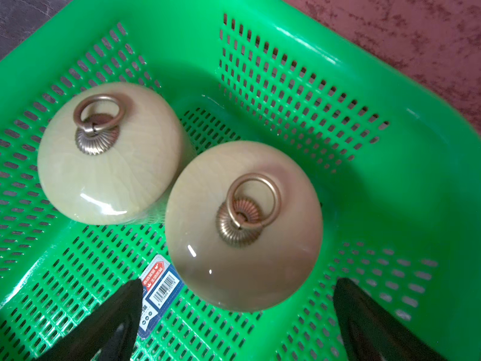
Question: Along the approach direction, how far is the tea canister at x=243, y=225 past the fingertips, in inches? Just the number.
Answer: 0.4

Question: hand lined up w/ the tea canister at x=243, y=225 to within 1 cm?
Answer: No.

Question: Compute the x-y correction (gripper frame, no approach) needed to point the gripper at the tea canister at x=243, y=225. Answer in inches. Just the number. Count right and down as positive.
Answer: (0.1, -1.1)

